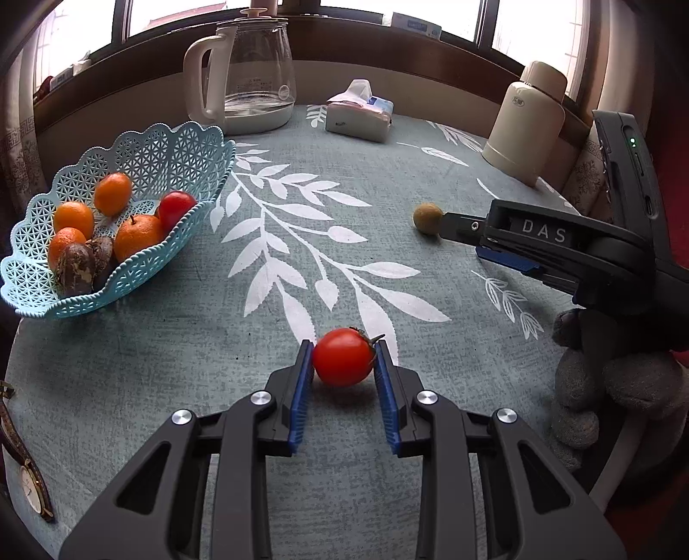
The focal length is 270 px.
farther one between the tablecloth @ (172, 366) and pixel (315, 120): pixel (315, 120)
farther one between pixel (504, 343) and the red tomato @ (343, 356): pixel (504, 343)
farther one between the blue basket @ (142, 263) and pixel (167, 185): pixel (167, 185)
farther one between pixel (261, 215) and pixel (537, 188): pixel (537, 188)
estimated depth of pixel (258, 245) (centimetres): 17.9
